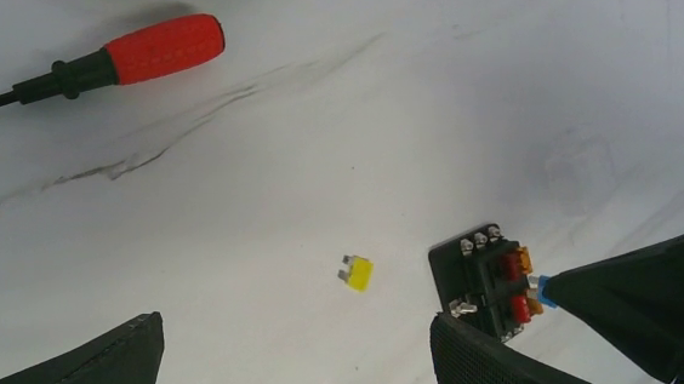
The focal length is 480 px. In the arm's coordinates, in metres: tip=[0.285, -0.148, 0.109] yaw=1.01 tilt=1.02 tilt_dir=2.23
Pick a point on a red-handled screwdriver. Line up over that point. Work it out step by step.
Red-handled screwdriver: pixel (157, 51)
Spot straight below the gripper: (183, 306)
Gap right in the picture ≈ -0.021 m
Gap up in the picture ≈ 0.118 m
Picture right, in the arm's axes = (cos(yaw), sin(yaw)) = (cos(1.01), sin(1.01)) = (0.532, 0.847)
Picture up, in the arm's axes = (-sin(yaw), cos(yaw)) = (-0.847, 0.532)
Move = gap right × picture right + gap up × picture up = -0.021 × (0.532, 0.847) + 0.118 × (-0.847, 0.532) = (-0.111, 0.045) m
Target = tip + move = (0.285, -0.148) + (-0.111, 0.045) = (0.174, -0.103) m
Distance to move = √((-0.111)² + 0.045²) = 0.120 m
Lined up already (within 0.02 m)? 0.120 ≥ 0.02, so no
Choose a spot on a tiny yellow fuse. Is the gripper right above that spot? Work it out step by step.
Tiny yellow fuse: pixel (357, 273)
Spot straight below the gripper: (183, 306)
Gap right in the picture ≈ 0.104 m
Gap up in the picture ≈ 0.018 m
Picture right, in the arm's axes = (cos(yaw), sin(yaw)) = (cos(1.01), sin(1.01)) = (0.532, 0.847)
Picture up, in the arm's axes = (-sin(yaw), cos(yaw)) = (-0.847, 0.532)
Move = gap right × picture right + gap up × picture up = 0.104 × (0.532, 0.847) + 0.018 × (-0.847, 0.532) = (0.040, 0.098) m
Target = tip + move = (0.285, -0.148) + (0.040, 0.098) = (0.325, -0.050) m
Distance to move = √(0.040² + 0.098²) = 0.106 m
Lined up (within 0.02 m)? 0.106 ≥ 0.02, so no
